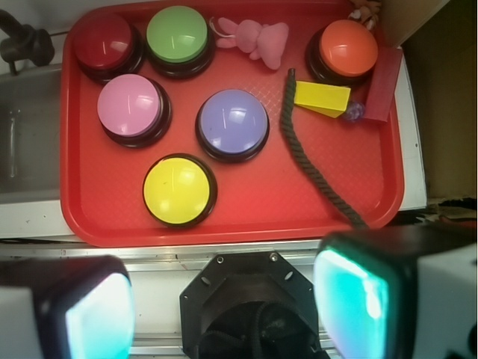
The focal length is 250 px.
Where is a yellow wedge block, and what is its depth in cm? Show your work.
Pixel: (323, 98)
Opposite edges: (294, 96), (348, 103)
Size in the image = √((348 − 294)² + (103 − 96)²) = 54 px
Physical size ≈ 6.3 cm
Distance = focal length × physical size ÷ size in the image = 250 × 6.3 ÷ 54 = 29.2 cm
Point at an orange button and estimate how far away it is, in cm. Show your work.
Pixel: (343, 47)
Opposite edges: (327, 27), (369, 69)
Size in the image = √((369 − 327)² + (69 − 27)²) = 59 px
Physical size ≈ 7.0 cm
Distance = focal length × physical size ÷ size in the image = 250 × 7.0 ÷ 59 = 29.7 cm
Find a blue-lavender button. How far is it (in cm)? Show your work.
Pixel: (233, 123)
Opposite edges: (196, 125), (268, 125)
Size in the image = 268 − 196 = 72 px
Physical size ≈ 8.1 cm
Distance = focal length × physical size ÷ size in the image = 250 × 8.1 ÷ 72 = 28.1 cm
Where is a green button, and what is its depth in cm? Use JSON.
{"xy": [177, 34], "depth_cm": 27.6}
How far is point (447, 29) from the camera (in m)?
0.242
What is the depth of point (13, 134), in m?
0.315
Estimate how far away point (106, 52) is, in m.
0.277
